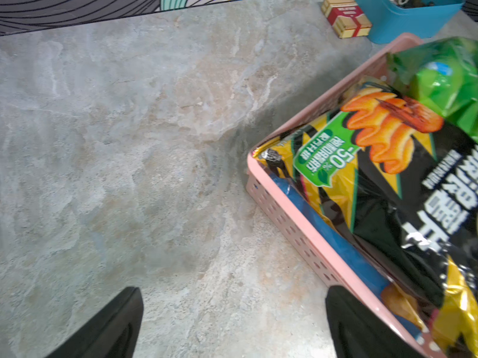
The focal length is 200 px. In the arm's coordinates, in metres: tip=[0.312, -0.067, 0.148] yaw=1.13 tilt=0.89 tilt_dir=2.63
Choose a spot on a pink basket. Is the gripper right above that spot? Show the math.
Pink basket: pixel (316, 248)
Where the gripper would land: (223, 285)
Offset right in the image ~ 0.076 m
Offset up in the image ~ 0.028 m
Image right, in the arm's axes = (cos(yaw), sin(yaw)) = (cos(1.13), sin(1.13)) = (0.427, 0.904)
Image up, in the arm's axes = (-sin(yaw), cos(yaw)) = (-0.904, 0.427)
Move = offset right * image right + offset up * image up = 0.076 * (0.427, 0.904) + 0.028 * (-0.904, 0.427) = (0.007, 0.081) m
Target = tip + move = (0.312, -0.067) + (0.007, 0.081) = (0.319, 0.014) m
Length of the move = sqrt(0.007**2 + 0.081**2) = 0.081 m
Lined up (within 0.02 m)? 0.081 >= 0.02, so no
